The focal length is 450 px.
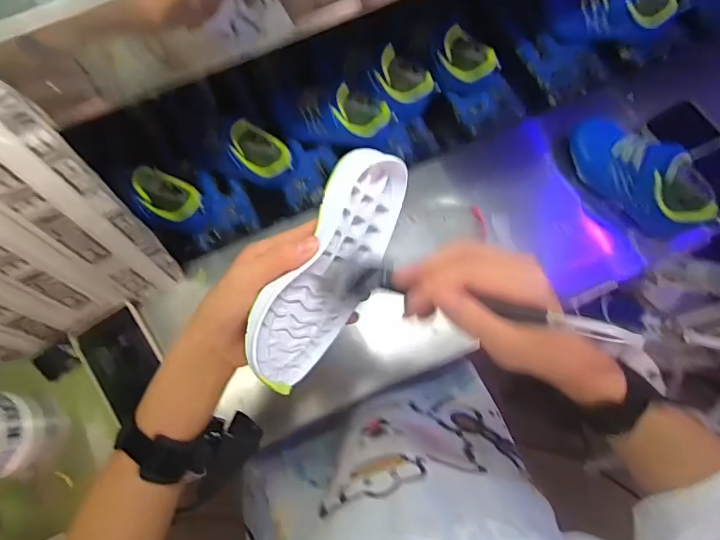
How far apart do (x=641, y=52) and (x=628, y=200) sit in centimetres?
30.3

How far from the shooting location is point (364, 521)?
12.85 inches

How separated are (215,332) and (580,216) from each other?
1.721 ft

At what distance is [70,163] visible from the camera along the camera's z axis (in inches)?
13.36

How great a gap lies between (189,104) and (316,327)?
520 mm

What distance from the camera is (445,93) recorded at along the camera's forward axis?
27.32 inches

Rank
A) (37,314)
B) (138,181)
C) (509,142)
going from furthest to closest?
(509,142) > (138,181) > (37,314)

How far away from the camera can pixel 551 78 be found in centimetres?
71.2

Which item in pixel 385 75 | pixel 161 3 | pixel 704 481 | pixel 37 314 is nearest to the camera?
pixel 704 481

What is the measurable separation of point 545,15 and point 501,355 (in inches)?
24.58

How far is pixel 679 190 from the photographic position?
0.537 m

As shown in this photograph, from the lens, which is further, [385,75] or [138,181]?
[385,75]

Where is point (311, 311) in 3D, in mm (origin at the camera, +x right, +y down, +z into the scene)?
(-37, 32, 335)

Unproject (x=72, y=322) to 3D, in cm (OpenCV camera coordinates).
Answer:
(-34.2, 6.2, 50.9)

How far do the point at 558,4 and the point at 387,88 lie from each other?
0.307 metres

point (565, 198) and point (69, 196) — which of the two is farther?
point (565, 198)

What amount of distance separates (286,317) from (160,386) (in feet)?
0.343

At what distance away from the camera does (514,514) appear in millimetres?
311

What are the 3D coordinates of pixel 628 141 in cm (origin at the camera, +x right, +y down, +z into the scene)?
(32.0, -15.4, 56.5)

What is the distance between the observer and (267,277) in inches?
11.83

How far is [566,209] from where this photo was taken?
2.096ft

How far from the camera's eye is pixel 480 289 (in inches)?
11.54

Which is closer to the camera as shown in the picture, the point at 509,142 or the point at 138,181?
the point at 138,181
